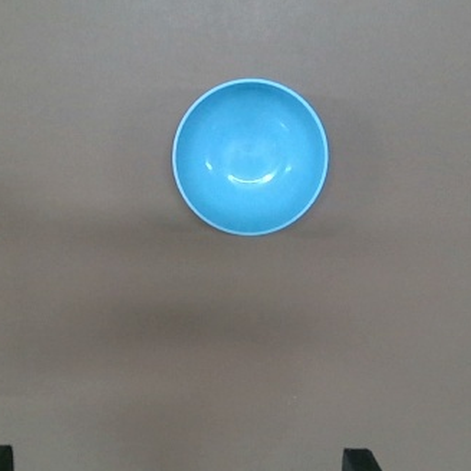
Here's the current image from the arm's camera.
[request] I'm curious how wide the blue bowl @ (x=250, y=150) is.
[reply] 0.135 meters
